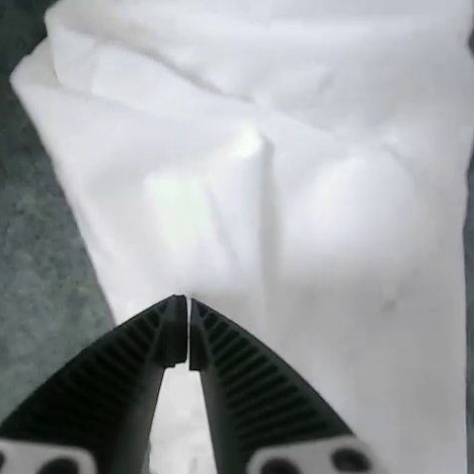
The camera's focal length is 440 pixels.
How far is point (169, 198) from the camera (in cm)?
13.5
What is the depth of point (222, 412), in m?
0.089
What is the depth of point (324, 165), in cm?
13.3
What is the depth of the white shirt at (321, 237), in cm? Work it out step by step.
Actual size ≈ 12.5 cm
Edge pixels: (83, 237), (462, 237)
Size in pixels = 462 - 83 = 379 px
Depth = focal length * actual size / size in pixels = 440 * 12.5 / 379 = 14.5 cm
